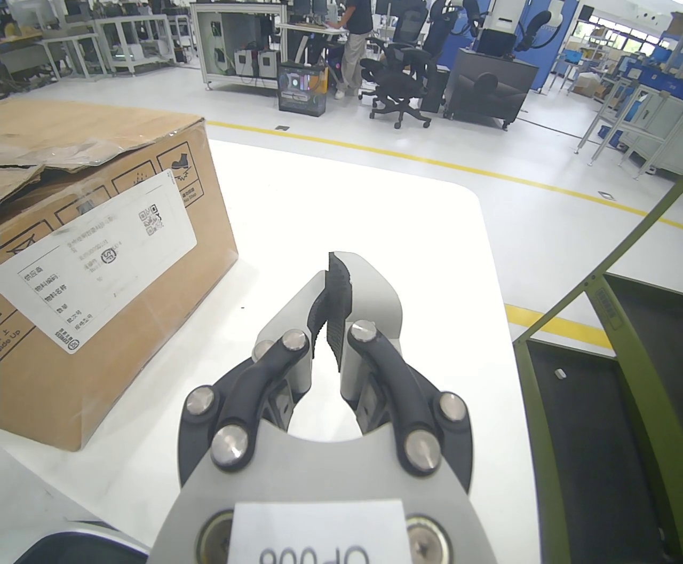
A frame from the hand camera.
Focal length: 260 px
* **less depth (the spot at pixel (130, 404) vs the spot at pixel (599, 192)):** The spot at pixel (130, 404).
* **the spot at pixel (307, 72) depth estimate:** 2590 mm.
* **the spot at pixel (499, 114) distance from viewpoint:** 2947 mm.
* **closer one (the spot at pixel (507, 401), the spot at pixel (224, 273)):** The spot at pixel (507, 401).
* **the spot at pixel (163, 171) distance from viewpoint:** 197 mm.
